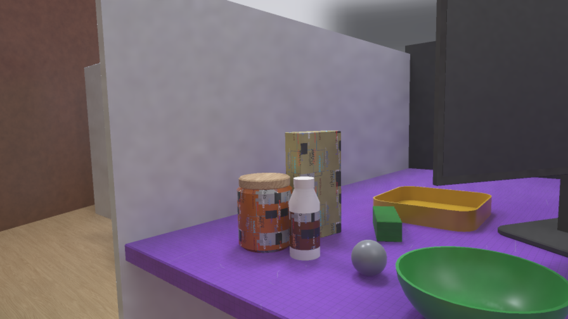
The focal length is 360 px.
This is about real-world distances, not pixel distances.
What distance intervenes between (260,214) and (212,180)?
0.23 m

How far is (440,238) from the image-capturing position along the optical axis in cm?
60.2

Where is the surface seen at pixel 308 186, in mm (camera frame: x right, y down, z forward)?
(35, 38, 520)

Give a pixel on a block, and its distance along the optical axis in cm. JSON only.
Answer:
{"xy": [387, 224], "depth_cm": 59.0}

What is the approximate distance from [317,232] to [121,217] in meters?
0.33

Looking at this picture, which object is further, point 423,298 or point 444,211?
point 444,211

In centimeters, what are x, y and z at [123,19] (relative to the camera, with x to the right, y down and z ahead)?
(-25.9, -22.7, 58.9)

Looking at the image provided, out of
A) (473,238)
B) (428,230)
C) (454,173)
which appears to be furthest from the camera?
(428,230)

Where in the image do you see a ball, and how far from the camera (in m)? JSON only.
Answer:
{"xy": [369, 257], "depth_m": 0.446}

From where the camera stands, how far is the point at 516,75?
502 mm

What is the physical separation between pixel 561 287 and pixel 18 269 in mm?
2635

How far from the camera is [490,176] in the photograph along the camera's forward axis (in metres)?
0.51

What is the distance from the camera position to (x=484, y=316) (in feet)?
0.92

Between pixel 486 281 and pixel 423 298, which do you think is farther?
pixel 486 281

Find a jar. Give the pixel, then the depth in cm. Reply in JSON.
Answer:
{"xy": [264, 212], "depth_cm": 54.2}

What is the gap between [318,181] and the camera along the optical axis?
60.7 centimetres

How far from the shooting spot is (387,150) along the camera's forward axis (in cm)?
131.3

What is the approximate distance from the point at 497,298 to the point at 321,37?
77.7cm

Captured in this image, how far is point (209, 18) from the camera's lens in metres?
0.71

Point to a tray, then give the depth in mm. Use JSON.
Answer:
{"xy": [438, 201], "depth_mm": 839}

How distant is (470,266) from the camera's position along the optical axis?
1.341 feet
